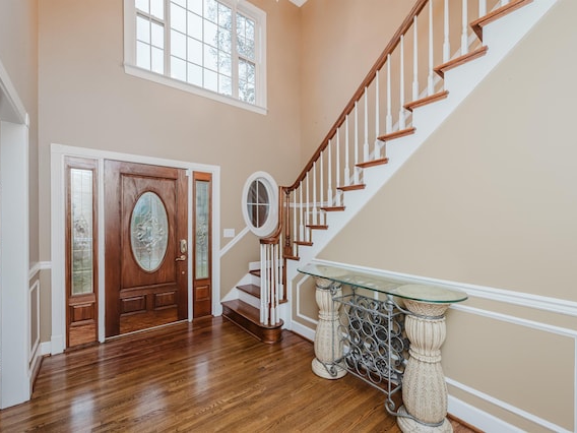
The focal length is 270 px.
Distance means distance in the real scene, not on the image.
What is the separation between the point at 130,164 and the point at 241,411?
116 inches

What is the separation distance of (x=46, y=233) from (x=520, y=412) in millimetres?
4300

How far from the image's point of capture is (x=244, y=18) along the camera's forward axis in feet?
14.7

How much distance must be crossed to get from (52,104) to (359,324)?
3869mm

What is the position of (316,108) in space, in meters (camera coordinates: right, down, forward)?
(0.49, -1.89, 4.74)

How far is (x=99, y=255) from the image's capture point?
10.4ft

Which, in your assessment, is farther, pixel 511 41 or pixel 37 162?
pixel 37 162

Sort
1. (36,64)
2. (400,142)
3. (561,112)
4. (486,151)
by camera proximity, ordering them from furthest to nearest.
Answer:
(36,64) → (400,142) → (486,151) → (561,112)

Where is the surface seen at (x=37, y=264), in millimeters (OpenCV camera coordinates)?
(-2488, 479, 2766)

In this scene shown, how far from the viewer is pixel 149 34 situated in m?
3.57

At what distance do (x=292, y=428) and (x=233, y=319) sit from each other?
6.87 ft

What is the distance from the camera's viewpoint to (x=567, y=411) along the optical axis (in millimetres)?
1496

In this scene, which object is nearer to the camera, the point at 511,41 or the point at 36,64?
the point at 511,41

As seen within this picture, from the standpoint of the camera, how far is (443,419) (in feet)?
5.92

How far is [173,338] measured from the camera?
10.7 feet

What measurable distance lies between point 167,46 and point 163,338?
3.74 meters

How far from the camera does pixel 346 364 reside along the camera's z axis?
2.57 m

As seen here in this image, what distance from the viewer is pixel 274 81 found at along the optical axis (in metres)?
4.72

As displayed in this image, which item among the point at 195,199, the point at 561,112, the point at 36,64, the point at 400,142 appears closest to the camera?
the point at 561,112

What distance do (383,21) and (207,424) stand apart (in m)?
4.79

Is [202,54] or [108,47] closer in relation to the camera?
[108,47]

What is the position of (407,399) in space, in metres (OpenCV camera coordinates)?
(0.82, 1.27, 1.85)

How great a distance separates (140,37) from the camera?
3504 mm
